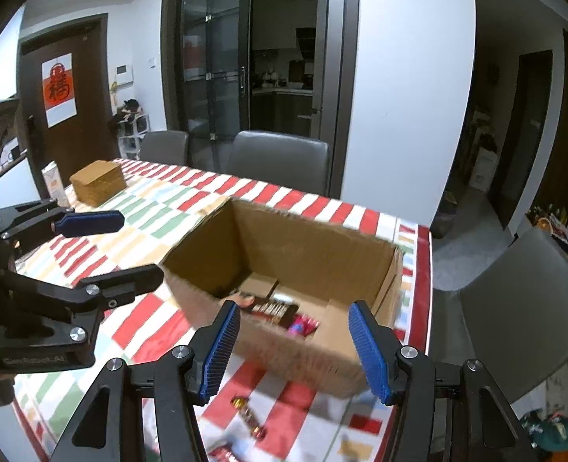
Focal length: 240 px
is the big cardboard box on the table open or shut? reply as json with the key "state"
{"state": "open"}
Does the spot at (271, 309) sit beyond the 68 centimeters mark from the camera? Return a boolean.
False
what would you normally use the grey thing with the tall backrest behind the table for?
sitting on
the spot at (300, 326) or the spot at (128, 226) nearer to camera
The spot at (300, 326)
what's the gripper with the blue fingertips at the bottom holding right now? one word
nothing
